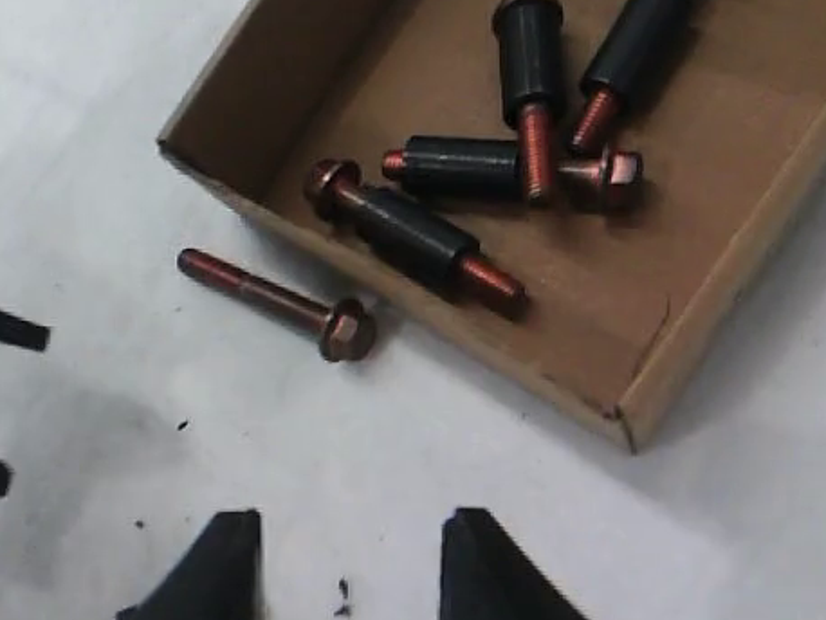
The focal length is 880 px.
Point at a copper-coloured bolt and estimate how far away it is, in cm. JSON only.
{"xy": [605, 182], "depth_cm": 23.9}
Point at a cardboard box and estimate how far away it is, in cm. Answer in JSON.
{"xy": [361, 49], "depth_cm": 28.7}
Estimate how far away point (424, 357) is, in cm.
25.5
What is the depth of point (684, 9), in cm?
24.7
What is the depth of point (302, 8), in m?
0.261
